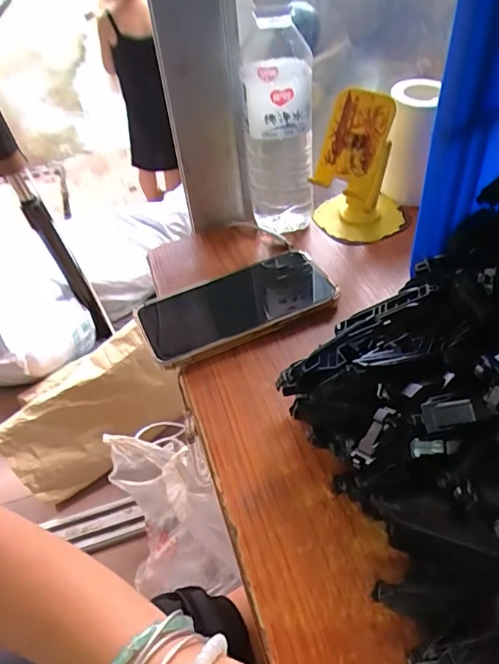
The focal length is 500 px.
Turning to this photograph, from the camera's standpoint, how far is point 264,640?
0.868 feet

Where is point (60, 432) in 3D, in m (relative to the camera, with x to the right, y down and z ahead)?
(-0.350, 0.186, 0.933)

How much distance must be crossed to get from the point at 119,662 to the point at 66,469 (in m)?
0.776

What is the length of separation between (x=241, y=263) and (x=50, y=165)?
2.034 m

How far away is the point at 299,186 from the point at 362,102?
0.094m

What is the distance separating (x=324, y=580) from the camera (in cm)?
28.2

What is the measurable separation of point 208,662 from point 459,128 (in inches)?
13.20

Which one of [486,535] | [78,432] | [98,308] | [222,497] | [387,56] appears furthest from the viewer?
[98,308]

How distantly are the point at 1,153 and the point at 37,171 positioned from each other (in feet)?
4.618

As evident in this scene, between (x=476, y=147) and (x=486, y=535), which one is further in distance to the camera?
(x=476, y=147)

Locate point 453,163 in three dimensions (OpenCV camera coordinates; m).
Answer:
(0.138, -0.114, 0.340)

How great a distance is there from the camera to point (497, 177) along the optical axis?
1.216 feet

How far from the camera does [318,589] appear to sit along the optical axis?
0.278 meters

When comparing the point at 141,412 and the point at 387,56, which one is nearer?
the point at 387,56

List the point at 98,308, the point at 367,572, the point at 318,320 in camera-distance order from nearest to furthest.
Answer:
the point at 367,572 < the point at 318,320 < the point at 98,308

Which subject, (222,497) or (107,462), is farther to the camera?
(107,462)

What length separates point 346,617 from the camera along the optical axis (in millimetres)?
269

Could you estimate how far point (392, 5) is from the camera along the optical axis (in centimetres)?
53.5

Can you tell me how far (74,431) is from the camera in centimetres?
93.7

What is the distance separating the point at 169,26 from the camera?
409 mm

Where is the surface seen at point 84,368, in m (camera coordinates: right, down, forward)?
(-0.319, 0.070, 0.974)

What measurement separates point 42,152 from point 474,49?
2227 mm

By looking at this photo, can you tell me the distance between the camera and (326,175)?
0.489 meters
